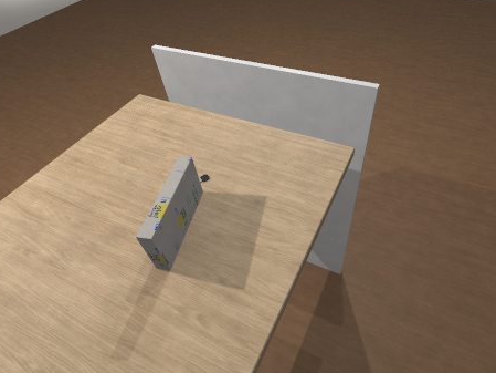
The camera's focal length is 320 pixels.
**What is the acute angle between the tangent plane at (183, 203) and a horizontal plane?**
approximately 90 deg

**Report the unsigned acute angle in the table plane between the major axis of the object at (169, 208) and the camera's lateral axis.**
approximately 77 deg

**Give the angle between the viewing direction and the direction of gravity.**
approximately 43 deg

